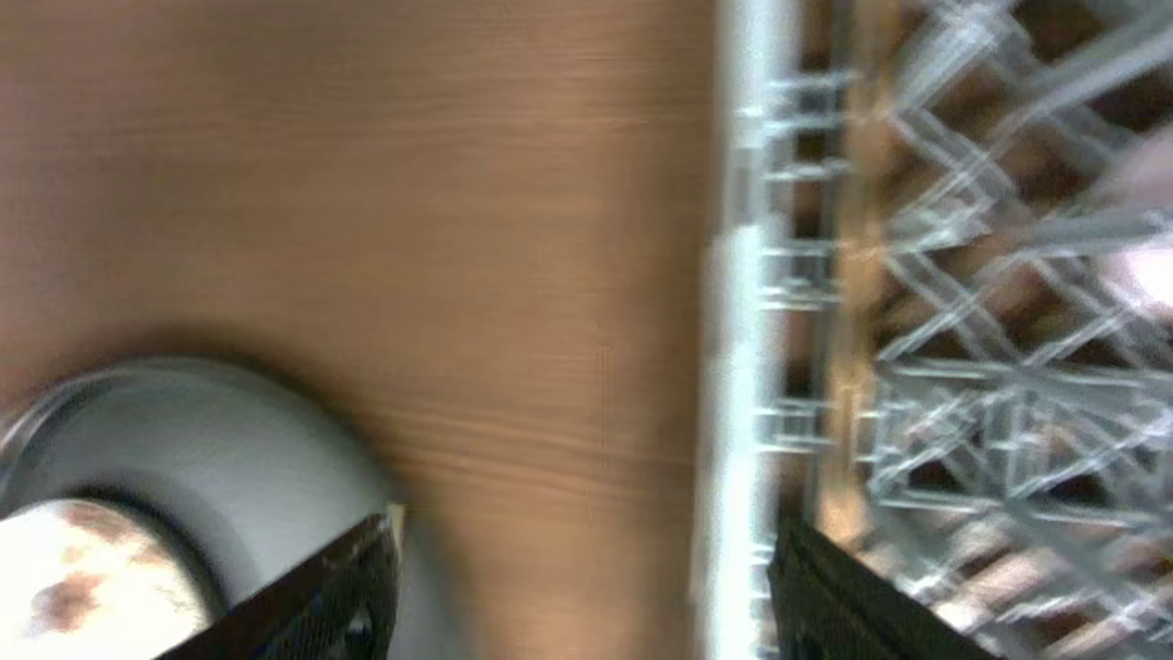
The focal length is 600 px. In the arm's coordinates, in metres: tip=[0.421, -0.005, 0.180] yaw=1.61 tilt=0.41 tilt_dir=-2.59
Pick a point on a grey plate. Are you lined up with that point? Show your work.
Grey plate: pixel (176, 437)
Going straight down, the gripper lands at: (666, 372)
Error right in the picture ≈ -0.287 m
Error up in the picture ≈ -0.051 m
Picture right, in the arm's axes = (cos(yaw), sin(yaw)) = (cos(1.61), sin(1.61)) = (-0.039, 0.999)
Picture up, in the arm's axes = (-sin(yaw), cos(yaw)) = (-0.999, -0.039)
Move = error right × picture right + error up × picture up = -0.287 × (-0.039, 0.999) + (-0.051) × (-0.999, -0.039) = (0.062, -0.285) m
Target = tip + move = (0.421, -0.005) + (0.062, -0.285) = (0.483, -0.290) m
Distance to move = √(0.062² + (-0.285)²) = 0.292 m
Lined up (within 0.02 m)? 0.292 ≥ 0.02, so no
